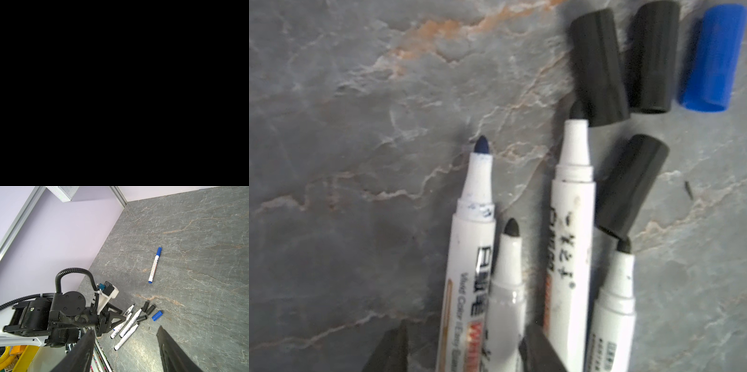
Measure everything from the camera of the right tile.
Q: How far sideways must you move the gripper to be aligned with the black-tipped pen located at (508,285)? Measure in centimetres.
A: right by 1.7 cm
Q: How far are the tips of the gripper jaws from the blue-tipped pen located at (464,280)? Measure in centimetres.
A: ~1.9 cm
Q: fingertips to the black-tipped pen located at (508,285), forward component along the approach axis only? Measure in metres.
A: ~0.014 m
